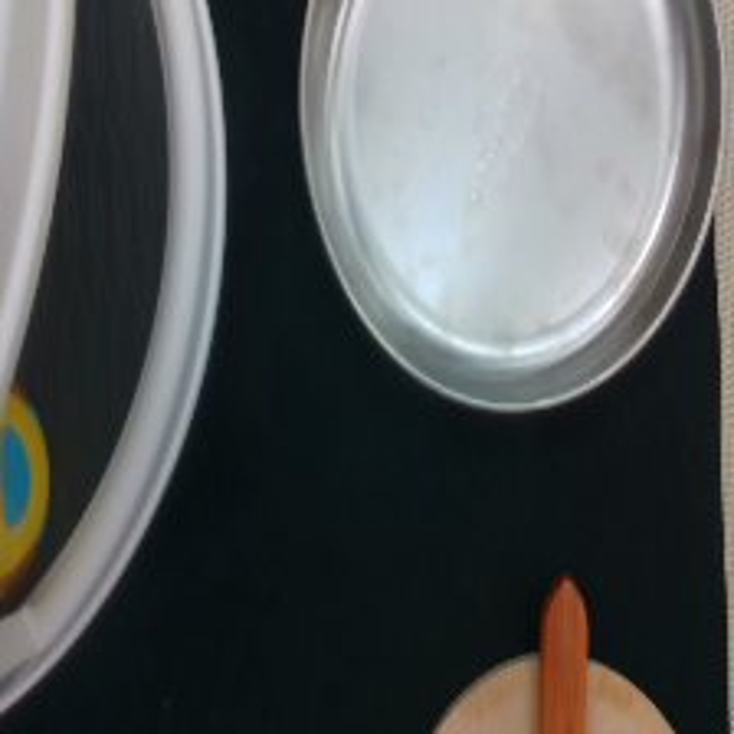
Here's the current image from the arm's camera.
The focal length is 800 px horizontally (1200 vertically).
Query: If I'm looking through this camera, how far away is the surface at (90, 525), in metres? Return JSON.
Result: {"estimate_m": 0.303}
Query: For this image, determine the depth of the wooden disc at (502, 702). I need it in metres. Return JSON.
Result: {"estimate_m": 0.315}
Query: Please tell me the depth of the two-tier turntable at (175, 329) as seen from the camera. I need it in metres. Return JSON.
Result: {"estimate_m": 0.302}
